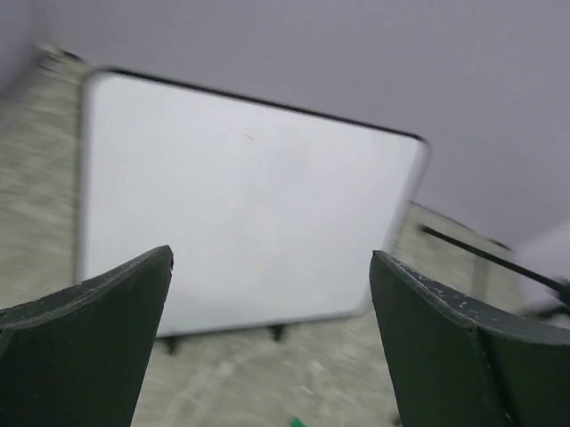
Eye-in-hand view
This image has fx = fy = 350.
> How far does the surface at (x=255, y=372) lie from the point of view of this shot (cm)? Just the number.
47.8
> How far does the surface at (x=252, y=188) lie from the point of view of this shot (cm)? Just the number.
40.6
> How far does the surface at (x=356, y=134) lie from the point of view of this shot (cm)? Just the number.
44.3
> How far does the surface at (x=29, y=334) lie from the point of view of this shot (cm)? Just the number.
6.6
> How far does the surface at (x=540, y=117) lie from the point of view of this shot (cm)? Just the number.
67.4
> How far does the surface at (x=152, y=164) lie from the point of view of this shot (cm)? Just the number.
34.0
